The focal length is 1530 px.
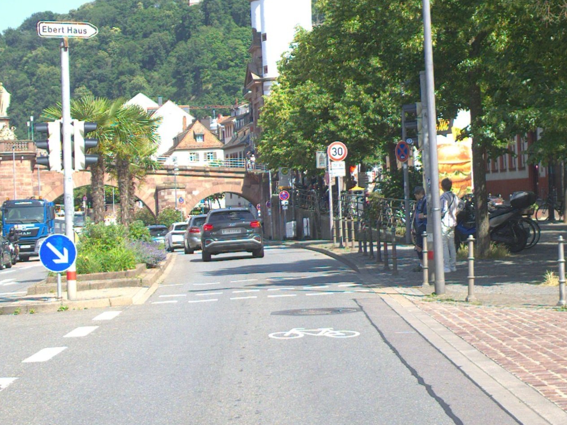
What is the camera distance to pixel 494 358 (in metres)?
14.1

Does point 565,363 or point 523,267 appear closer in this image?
point 565,363

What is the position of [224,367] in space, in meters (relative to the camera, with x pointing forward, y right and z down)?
(13.96, -0.54, 1.40)

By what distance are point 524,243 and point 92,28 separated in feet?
35.5

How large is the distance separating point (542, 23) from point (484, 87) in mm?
6717

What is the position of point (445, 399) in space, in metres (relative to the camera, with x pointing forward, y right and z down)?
(11.26, 1.18, 1.37)

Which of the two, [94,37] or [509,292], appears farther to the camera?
[94,37]

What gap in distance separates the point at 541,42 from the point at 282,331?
8.57 metres

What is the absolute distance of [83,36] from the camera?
26.6m

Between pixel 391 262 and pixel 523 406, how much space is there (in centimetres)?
2178

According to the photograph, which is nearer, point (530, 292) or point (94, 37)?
point (530, 292)

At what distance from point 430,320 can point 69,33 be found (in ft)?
34.4

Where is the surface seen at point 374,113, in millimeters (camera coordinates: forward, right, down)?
(52865, 3132, -3392)

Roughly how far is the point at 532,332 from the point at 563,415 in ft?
20.4

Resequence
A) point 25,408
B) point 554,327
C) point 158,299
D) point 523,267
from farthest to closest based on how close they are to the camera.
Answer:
point 523,267 > point 158,299 > point 554,327 > point 25,408

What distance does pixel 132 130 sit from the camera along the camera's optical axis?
1406 inches

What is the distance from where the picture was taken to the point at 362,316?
19.6 m

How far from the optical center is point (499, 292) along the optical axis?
23.3 metres

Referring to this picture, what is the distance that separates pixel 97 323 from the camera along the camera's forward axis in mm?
20513

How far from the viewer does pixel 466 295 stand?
22.4m

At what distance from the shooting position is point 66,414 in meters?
11.1

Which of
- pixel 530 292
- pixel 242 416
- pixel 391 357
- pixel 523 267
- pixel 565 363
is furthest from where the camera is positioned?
pixel 523 267

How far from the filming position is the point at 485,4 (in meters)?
25.3
